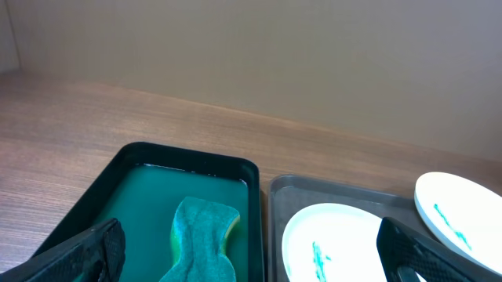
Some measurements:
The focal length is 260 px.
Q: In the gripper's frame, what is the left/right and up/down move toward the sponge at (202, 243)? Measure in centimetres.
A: left: 4.6 cm and down: 12.2 cm
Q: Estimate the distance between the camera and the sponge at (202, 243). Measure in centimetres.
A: 24.3 cm
